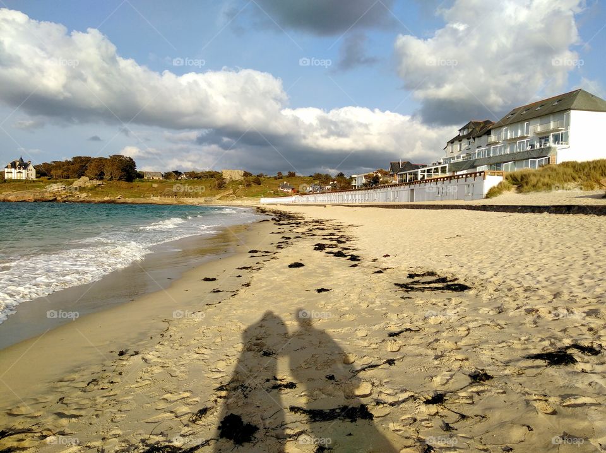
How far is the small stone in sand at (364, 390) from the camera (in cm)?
325.2
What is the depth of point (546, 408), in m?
2.674
